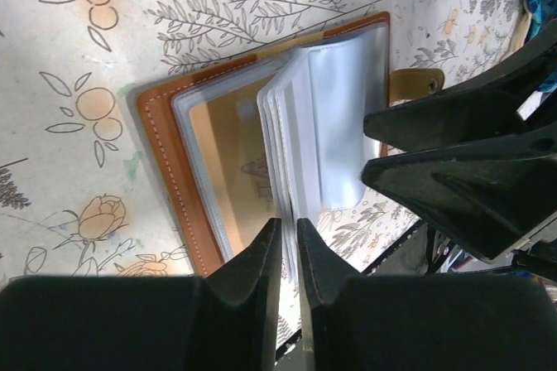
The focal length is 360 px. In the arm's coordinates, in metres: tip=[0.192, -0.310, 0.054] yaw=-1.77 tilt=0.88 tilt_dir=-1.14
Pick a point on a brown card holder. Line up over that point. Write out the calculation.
Brown card holder: pixel (414, 83)
Where the gripper would land: (290, 220)
Offset right in the picture ≈ 0.134 m
Offset up in the picture ≈ 0.040 m
Picture right, in the arm's axes = (cos(yaw), sin(yaw)) = (cos(-1.77), sin(-1.77)) = (-0.198, -0.980)
Picture up, in the arm's axes = (-sin(yaw), cos(yaw)) = (0.980, -0.198)
Move = offset right × picture right + offset up × picture up = 0.134 × (-0.198, -0.980) + 0.040 × (0.980, -0.198) = (0.013, -0.139) m
Target = tip + move = (0.192, -0.310) + (0.013, -0.139) = (0.205, -0.449) m
Distance to move = √(0.013² + (-0.139)²) = 0.140 m
Lined up before moving (within 0.02 m)? 0.140 ≥ 0.02, so no
